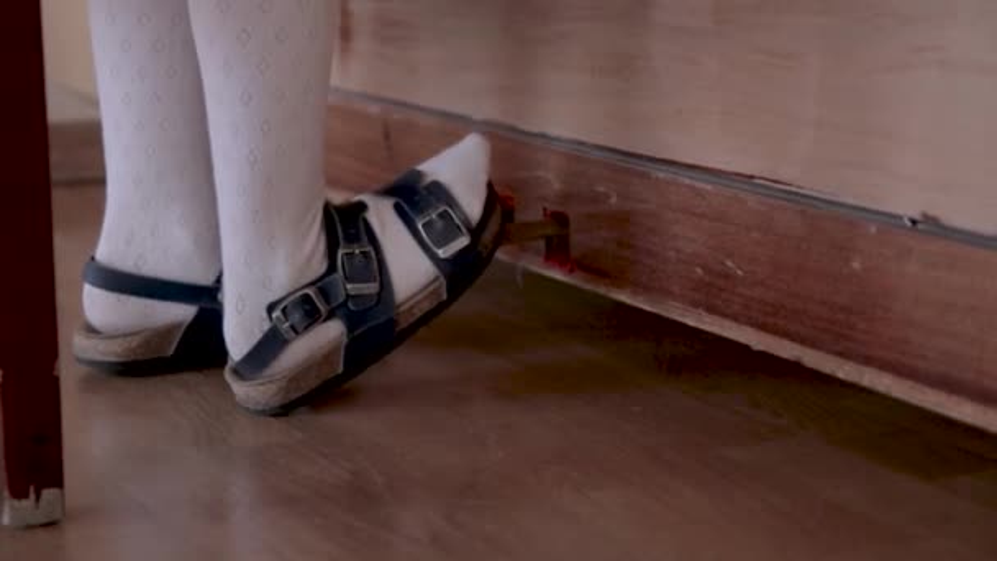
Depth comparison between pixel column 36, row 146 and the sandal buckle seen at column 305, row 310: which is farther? The sandal buckle seen at column 305, row 310.
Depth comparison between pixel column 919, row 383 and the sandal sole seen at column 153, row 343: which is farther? The sandal sole seen at column 153, row 343.
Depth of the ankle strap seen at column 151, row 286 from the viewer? About 1.39 m.
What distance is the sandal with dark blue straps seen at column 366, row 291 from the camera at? The depth is 1.33 m.
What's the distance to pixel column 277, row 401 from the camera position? I'd estimate 1.33 m.
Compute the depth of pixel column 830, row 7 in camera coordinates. I'd estimate 1.22 m.
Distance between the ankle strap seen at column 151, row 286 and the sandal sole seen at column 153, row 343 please roughly 0.05 m
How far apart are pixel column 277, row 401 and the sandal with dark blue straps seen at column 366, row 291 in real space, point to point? They're about 0.10 m apart.
